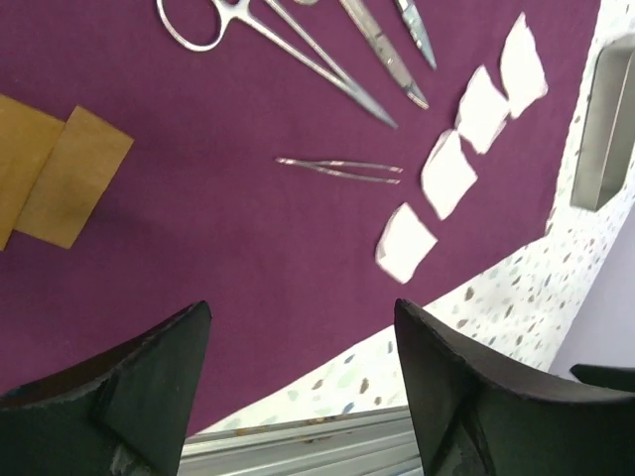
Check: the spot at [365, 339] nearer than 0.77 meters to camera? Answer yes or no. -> Yes
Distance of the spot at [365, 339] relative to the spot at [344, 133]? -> 0.183 meters
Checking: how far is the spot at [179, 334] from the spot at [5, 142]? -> 0.106 meters
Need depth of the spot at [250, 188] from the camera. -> 0.215 meters
